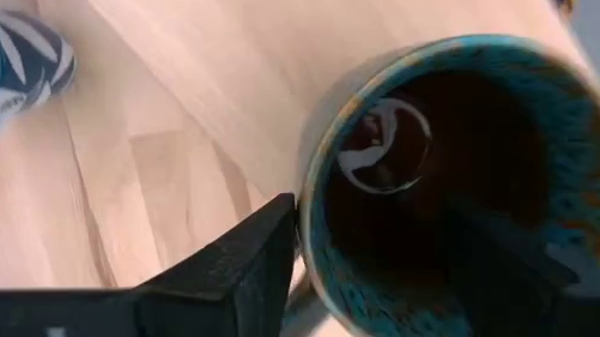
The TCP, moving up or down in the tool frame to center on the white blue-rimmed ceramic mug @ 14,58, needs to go 0.8 inches up.
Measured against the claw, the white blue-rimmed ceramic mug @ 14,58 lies left.
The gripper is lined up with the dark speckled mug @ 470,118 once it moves 1.7 inches to the right and 0.4 inches up.
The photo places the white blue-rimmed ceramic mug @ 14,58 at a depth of 9.0 inches.
